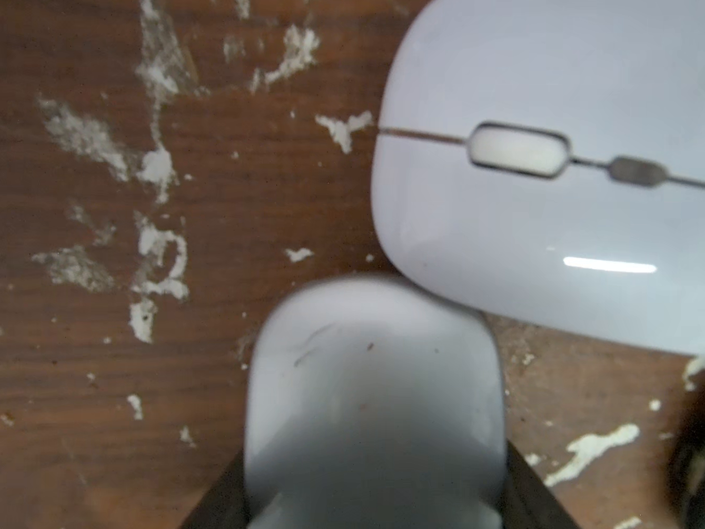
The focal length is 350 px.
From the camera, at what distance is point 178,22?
75mm

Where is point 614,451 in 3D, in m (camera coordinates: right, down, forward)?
(0.071, 0.047, 0.094)

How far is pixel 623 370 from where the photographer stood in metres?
0.088

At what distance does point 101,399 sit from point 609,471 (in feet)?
0.453

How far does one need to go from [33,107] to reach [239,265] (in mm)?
54

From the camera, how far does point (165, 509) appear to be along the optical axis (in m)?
0.104

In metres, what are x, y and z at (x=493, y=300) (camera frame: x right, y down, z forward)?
(0.027, 0.006, 0.067)

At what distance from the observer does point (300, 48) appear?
75 millimetres

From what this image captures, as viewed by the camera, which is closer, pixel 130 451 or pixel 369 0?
pixel 369 0

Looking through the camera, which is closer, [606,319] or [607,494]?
[606,319]

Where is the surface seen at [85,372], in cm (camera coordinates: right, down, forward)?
(-6.9, 2.6, 9.5)

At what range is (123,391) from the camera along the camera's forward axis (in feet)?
0.315

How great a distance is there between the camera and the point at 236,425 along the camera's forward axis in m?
0.097

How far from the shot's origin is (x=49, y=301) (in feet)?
0.298

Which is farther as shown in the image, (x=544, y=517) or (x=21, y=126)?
(x=21, y=126)

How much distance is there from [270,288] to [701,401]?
113mm

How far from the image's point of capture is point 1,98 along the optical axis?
0.080 metres

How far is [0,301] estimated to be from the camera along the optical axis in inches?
3.60

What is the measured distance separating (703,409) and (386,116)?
108 millimetres

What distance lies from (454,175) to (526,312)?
0.028 m
